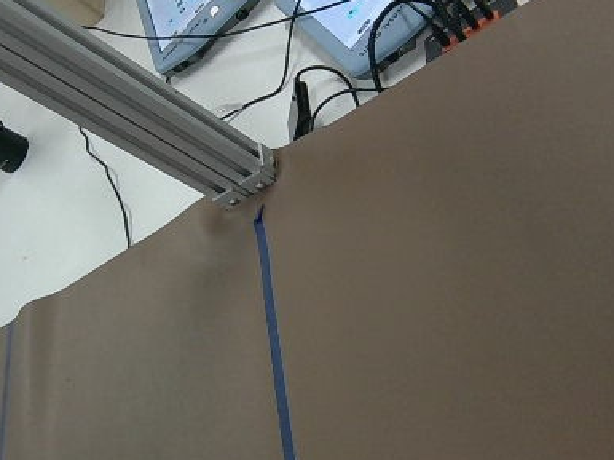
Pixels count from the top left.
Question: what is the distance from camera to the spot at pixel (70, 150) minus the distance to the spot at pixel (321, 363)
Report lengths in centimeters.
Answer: About 59.1 centimetres further away.

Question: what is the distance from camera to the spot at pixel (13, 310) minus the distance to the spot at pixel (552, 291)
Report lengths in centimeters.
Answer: About 61.7 centimetres further away.

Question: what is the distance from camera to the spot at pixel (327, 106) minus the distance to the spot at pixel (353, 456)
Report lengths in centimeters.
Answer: About 29.0 centimetres further away.

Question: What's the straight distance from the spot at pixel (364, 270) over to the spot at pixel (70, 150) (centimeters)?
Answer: Estimated: 73.9 centimetres.

